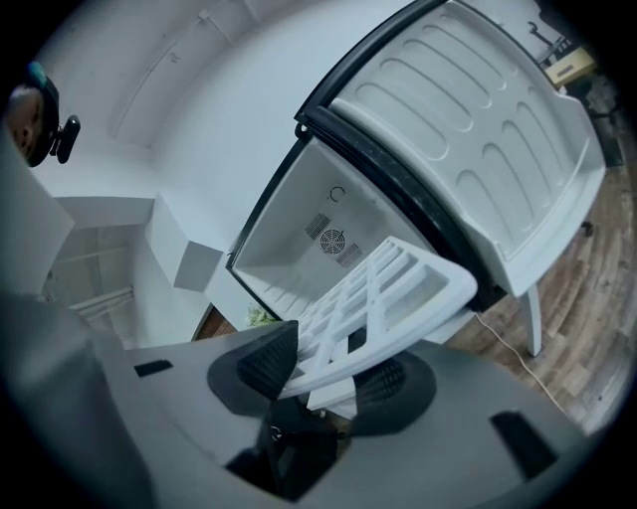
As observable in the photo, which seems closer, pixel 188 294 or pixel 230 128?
pixel 230 128

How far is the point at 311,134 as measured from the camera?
0.215 metres

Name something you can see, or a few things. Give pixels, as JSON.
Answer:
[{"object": "shelf", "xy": [389, 293]}, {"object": "door", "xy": [470, 130]}]

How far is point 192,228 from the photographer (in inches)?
26.27

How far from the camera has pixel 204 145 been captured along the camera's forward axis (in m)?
0.655

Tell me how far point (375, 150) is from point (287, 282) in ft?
1.350

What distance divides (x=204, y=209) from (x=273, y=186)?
2.517ft

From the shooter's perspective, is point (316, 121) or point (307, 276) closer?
point (316, 121)

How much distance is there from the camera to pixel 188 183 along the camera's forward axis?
0.734 metres

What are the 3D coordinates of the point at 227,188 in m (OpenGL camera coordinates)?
(-0.479, 0.337, -0.680)

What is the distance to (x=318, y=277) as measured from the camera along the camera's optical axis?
0.530 m

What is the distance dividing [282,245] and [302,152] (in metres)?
0.335

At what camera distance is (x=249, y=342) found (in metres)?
0.070

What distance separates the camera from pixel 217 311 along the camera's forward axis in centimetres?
108.1

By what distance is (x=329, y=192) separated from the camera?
42.8 centimetres

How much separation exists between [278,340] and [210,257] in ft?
2.884

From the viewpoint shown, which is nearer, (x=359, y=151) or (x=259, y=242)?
(x=359, y=151)

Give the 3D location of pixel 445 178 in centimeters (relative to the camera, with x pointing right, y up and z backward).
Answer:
(15.2, 8.9, -13.8)
